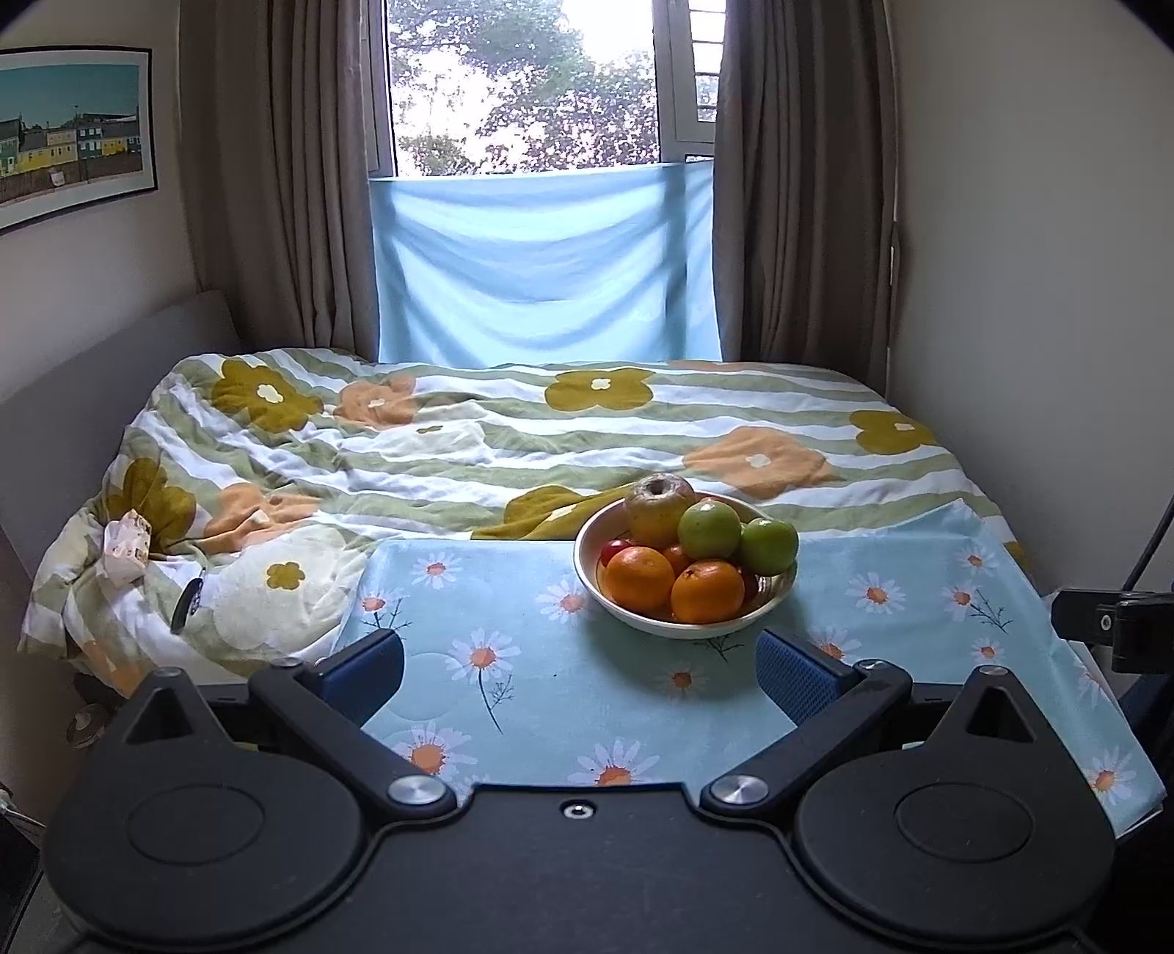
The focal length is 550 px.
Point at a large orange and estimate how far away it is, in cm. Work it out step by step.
Location: (706, 594)
Endpoints: (671, 592), (744, 592)
Size in the image = 744 − 671 = 73 px
Physical size ≈ 5.8 cm
Distance = focal length × physical size ÷ size in the image = 550 × 5.8 ÷ 73 = 43.7 cm
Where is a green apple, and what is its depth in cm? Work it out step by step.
Location: (706, 531)
Endpoints: (677, 530), (741, 528)
Size in the image = √((741 − 677)² + (530 − 528)²) = 64 px
Physical size ≈ 5.4 cm
Distance = focal length × physical size ÷ size in the image = 550 × 5.4 ÷ 64 = 46.4 cm
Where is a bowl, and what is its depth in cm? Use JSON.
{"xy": [609, 525], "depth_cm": 53.4}
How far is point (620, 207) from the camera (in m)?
1.503
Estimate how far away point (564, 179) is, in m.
1.461
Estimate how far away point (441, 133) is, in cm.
139.9
